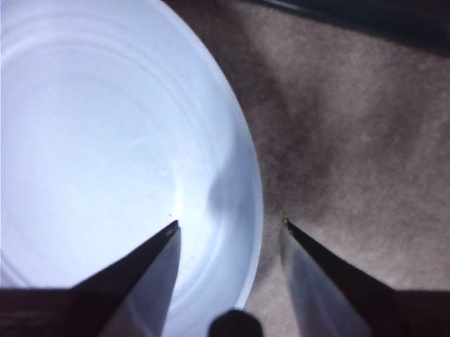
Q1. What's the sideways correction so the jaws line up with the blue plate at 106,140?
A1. 6.0 centimeters to the left

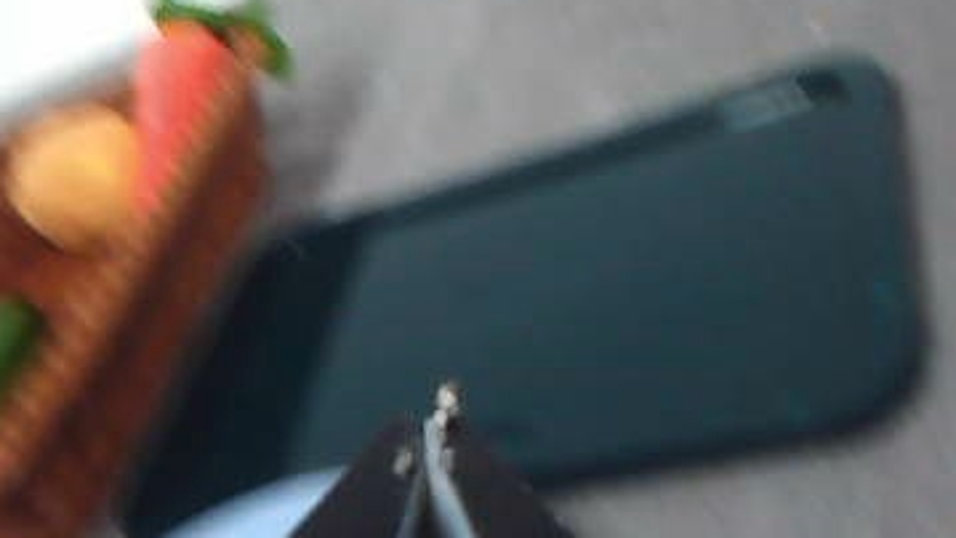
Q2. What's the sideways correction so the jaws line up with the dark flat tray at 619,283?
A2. 6.1 centimeters to the right

